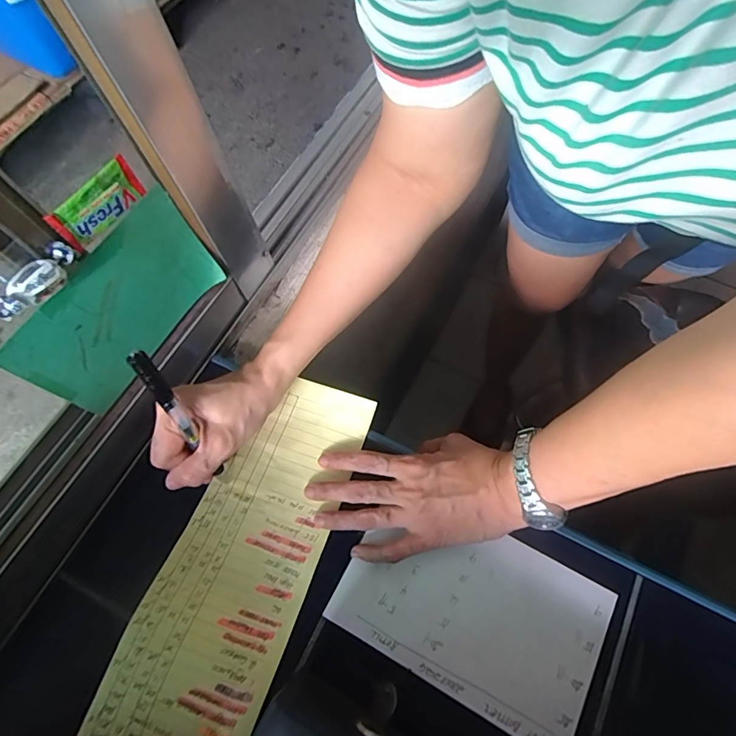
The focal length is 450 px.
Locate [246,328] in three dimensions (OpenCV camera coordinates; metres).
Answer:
(-0.120, -0.040, 0.469)

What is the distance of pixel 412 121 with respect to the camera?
302mm

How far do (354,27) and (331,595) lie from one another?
2.700m

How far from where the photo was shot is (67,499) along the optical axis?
1.178 ft

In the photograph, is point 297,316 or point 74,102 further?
point 74,102

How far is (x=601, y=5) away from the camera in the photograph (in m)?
0.161

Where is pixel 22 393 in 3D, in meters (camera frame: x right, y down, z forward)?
(-1.139, 0.084, 1.632)

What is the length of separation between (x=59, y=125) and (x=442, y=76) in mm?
2449

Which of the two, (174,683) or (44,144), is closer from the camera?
(174,683)

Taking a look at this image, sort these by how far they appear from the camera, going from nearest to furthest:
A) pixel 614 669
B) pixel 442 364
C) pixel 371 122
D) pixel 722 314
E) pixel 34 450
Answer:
pixel 722 314, pixel 614 669, pixel 34 450, pixel 371 122, pixel 442 364

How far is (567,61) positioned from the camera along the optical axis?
0.623 ft

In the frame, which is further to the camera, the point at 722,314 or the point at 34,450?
the point at 34,450

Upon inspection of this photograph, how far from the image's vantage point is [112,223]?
0.978 ft

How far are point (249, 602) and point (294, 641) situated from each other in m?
0.044

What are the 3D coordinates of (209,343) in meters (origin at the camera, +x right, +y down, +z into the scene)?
(-0.146, -0.023, 0.441)

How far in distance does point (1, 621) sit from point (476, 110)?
0.486 meters

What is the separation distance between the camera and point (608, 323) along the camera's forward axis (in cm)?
67.0

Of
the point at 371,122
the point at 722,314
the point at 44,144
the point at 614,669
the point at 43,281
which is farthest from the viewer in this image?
the point at 44,144

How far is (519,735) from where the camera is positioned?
30.1 cm

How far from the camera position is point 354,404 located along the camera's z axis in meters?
0.403

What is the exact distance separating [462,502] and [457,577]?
0.060 meters

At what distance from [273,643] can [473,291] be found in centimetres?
111.0

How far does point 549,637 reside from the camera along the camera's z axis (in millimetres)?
318
